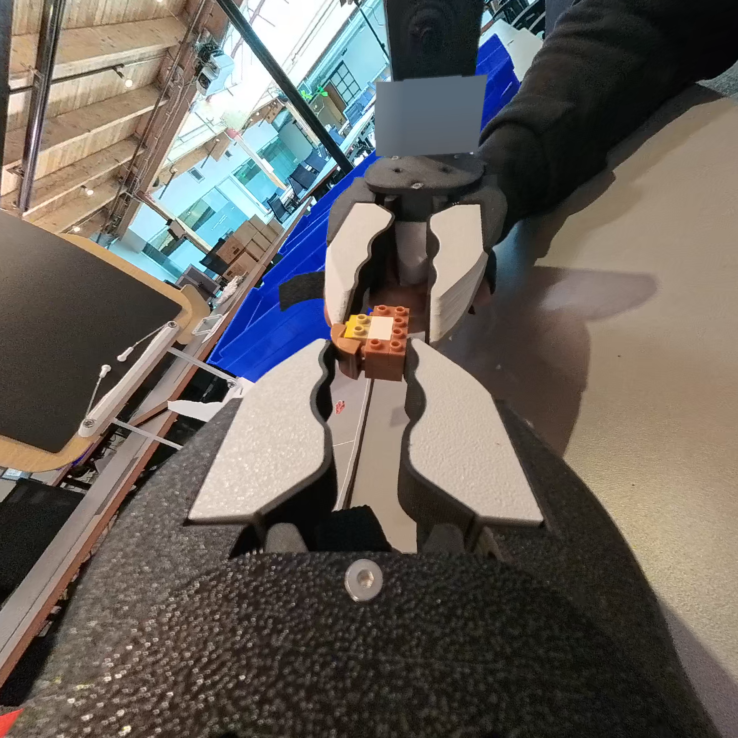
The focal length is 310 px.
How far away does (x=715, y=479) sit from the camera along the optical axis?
126mm

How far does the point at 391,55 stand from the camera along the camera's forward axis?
6.22 inches

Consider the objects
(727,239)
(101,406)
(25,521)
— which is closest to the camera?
(727,239)

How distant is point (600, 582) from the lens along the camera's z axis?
0.05m

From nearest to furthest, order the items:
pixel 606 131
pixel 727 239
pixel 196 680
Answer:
pixel 196 680, pixel 727 239, pixel 606 131

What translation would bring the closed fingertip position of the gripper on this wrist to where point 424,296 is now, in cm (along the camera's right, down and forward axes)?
(3.9, -3.9, 7.0)

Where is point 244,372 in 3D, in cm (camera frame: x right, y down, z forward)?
(-18.6, 0.5, 46.1)

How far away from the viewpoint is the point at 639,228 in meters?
0.22

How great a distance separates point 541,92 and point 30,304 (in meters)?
0.68

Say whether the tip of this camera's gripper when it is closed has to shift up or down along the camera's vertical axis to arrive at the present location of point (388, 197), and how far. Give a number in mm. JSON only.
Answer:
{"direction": "up", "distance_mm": 91}

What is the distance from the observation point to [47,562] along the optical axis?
1398 mm

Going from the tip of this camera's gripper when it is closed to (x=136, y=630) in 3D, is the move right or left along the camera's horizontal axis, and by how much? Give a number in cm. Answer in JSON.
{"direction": "left", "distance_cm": 3.2}

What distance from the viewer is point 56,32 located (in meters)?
2.67

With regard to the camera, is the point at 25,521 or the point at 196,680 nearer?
the point at 196,680

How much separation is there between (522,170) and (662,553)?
0.28 m

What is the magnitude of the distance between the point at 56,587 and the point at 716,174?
1859 millimetres

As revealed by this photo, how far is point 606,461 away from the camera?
154 mm

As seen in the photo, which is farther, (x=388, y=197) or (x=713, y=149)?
(x=713, y=149)

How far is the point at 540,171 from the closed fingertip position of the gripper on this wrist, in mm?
252

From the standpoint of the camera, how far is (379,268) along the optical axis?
19.3cm

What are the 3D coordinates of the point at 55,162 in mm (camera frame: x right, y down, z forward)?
(-4443, -2930, 4383)

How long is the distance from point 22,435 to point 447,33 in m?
0.60

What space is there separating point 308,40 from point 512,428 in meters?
6.70

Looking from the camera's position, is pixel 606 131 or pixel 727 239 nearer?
pixel 727 239

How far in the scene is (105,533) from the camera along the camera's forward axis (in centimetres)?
141.4

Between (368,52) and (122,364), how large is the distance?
639.9 centimetres

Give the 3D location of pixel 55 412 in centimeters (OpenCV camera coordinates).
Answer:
(-42.9, 6.0, 42.4)
